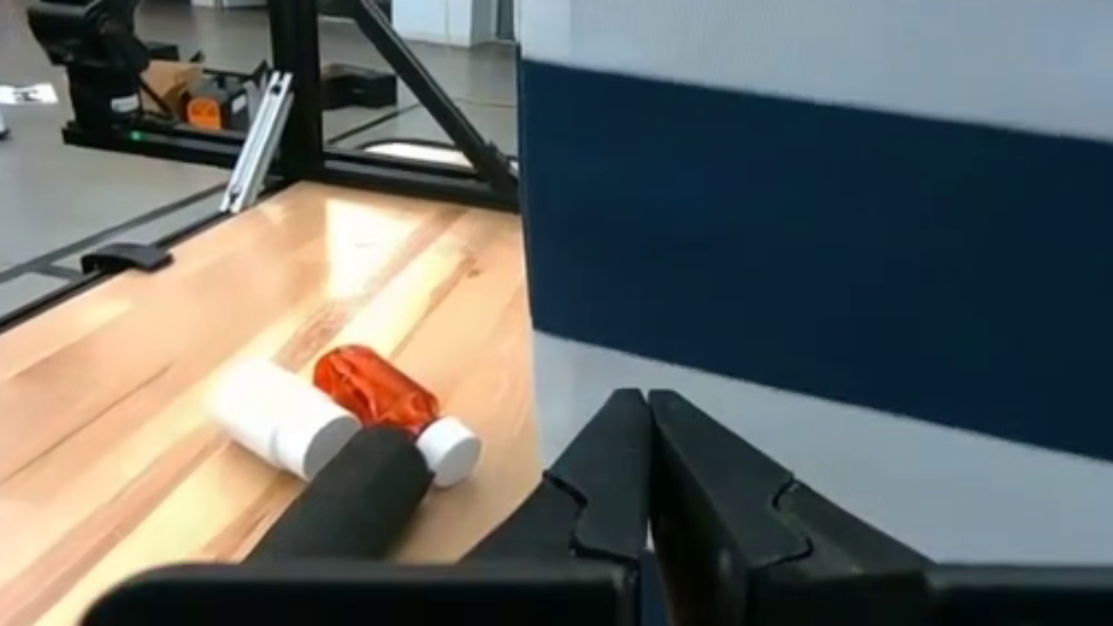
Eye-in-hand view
If you guide a person facing the camera toward the orange pill bottle at [372, 389] by clock directions, with 12 straight ahead, is it closer to 3 o'clock or 9 o'clock?
3 o'clock
If you kept only the pixel columns with index above width / 2, would the orange pill bottle at [372, 389] still be visible?
No
